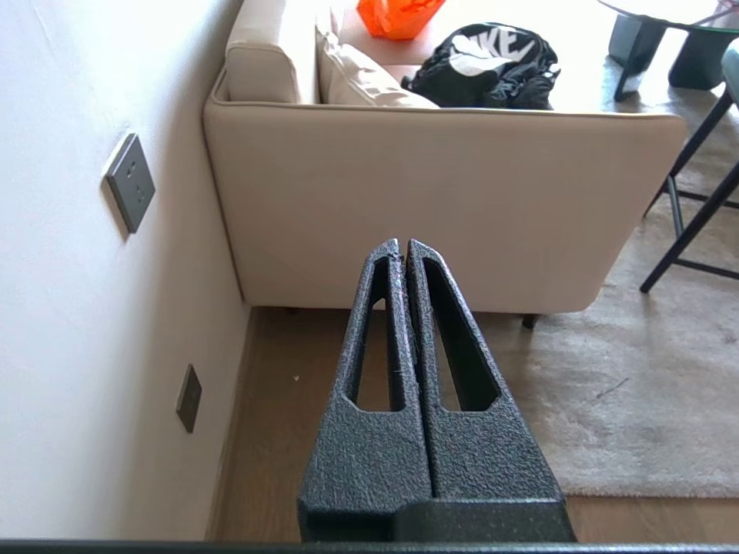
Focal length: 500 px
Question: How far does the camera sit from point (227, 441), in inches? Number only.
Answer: 41.9

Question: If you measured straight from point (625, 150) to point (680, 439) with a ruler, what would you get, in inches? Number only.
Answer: 28.6

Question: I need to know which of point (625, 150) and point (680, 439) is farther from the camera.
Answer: point (680, 439)

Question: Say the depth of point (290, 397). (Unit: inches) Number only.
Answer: 48.2

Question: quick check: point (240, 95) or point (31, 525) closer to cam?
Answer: point (31, 525)

